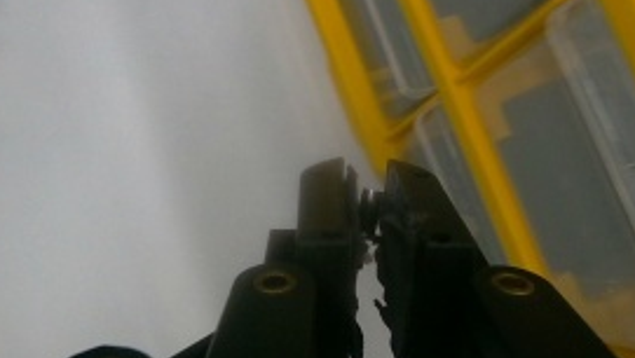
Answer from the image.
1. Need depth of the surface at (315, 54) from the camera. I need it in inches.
Around 13.4 in.
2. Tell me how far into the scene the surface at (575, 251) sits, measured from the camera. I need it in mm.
Somewhere near 191 mm.
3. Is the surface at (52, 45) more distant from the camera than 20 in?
No.
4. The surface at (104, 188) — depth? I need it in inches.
That's 11.9 in.
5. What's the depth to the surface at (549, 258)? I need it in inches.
It's roughly 8.2 in from the lens.
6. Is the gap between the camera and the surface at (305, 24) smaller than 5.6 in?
No.
